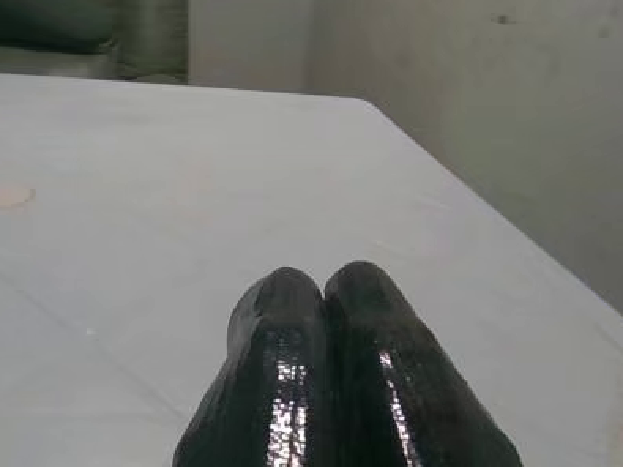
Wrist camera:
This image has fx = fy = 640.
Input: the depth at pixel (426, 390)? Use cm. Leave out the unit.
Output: 6.8
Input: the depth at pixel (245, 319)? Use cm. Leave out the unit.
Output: 8.3
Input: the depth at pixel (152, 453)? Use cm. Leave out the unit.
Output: 23.3
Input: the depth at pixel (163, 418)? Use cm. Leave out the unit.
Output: 25.0
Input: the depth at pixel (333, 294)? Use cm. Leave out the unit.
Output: 9.4
